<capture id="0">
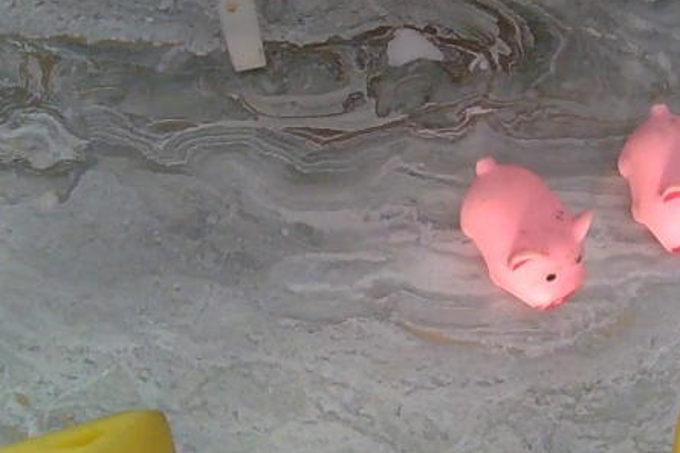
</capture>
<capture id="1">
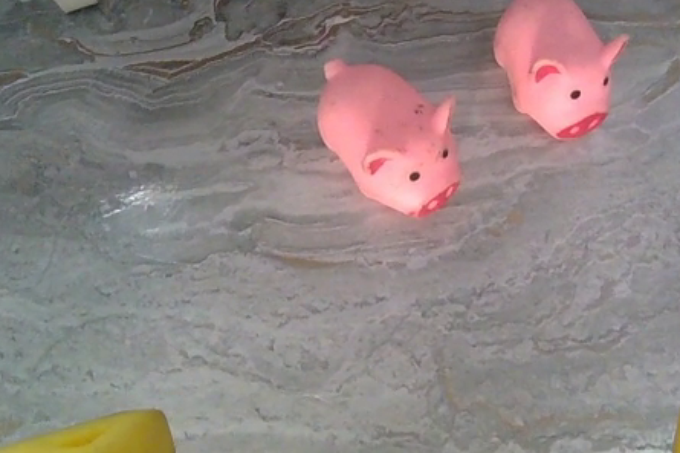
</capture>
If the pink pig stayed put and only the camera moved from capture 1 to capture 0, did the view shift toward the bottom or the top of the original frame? the top
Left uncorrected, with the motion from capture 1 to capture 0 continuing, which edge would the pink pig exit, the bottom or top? bottom
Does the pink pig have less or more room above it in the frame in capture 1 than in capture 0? less
